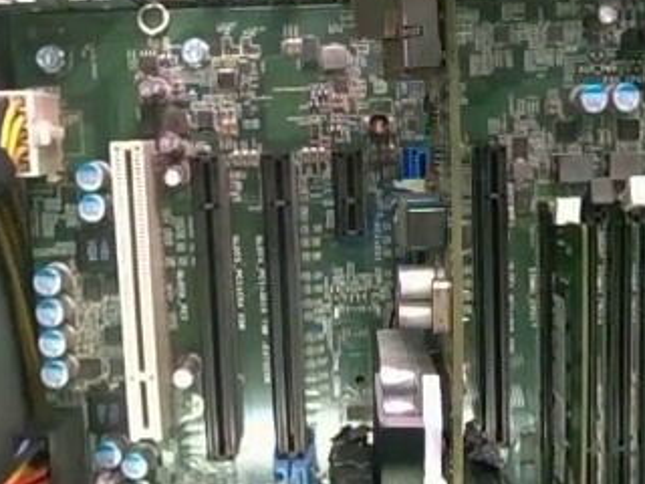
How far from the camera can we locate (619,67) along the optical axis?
0.23m

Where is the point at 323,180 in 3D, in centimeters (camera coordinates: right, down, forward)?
(0.1, -1.8, 23.5)

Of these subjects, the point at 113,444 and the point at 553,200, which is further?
the point at 113,444

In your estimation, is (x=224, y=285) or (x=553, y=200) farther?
(x=224, y=285)

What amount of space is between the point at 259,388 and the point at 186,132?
79mm

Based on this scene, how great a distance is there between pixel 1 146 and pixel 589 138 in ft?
0.53

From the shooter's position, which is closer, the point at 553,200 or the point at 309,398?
the point at 553,200

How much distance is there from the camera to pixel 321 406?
243mm

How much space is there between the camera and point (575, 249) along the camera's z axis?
207 mm

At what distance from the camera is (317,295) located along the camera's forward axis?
0.24m

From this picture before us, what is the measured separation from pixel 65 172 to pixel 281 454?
10.4 centimetres

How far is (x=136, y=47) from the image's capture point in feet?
0.76

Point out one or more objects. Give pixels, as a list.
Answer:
- gpu (420,392)

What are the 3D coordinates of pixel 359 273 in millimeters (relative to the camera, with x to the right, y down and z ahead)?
(11, 9, 237)

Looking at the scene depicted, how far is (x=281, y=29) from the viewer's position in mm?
230

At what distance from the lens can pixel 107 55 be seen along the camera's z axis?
0.23 m

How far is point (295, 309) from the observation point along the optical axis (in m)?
0.24

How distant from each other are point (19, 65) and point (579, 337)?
18.2cm
